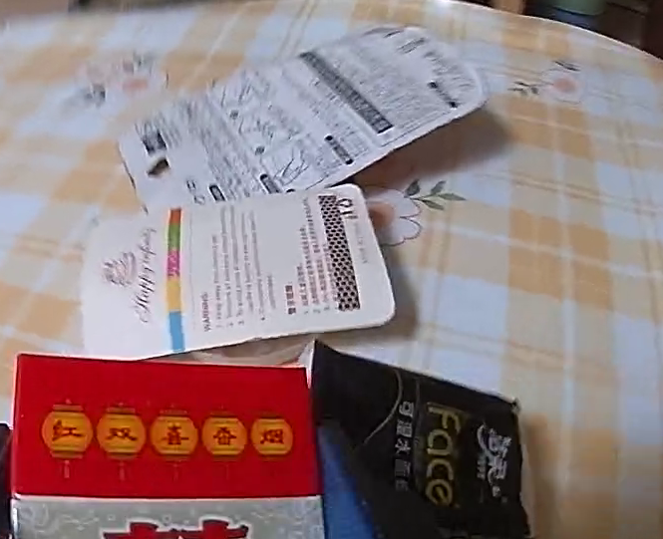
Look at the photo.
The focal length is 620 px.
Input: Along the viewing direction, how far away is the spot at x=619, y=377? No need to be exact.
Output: Approximately 8 inches.
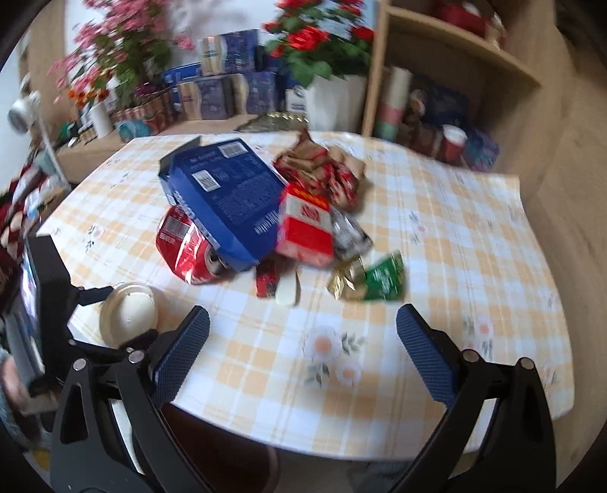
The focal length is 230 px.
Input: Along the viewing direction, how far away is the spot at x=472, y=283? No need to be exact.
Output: Approximately 10 inches.
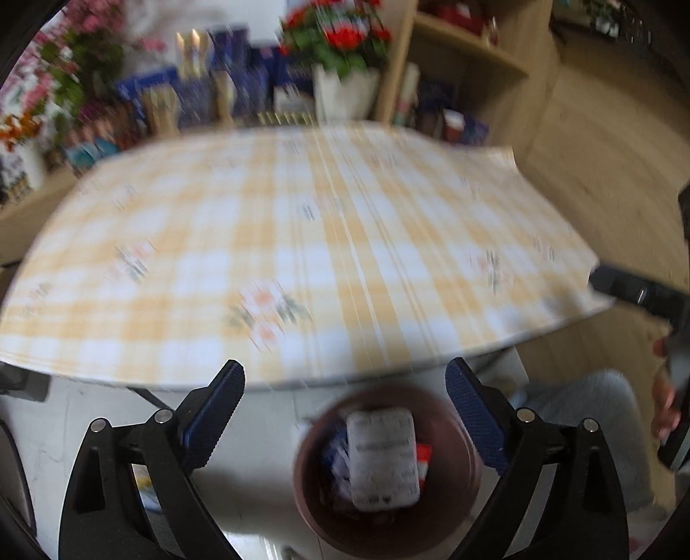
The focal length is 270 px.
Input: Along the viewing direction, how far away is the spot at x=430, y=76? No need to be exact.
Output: Approximately 28 inches.
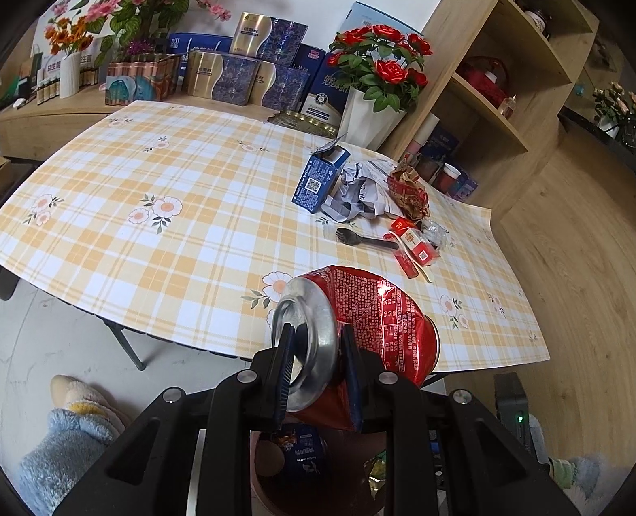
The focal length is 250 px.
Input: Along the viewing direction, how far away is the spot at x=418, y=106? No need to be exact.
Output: Approximately 22 inches.
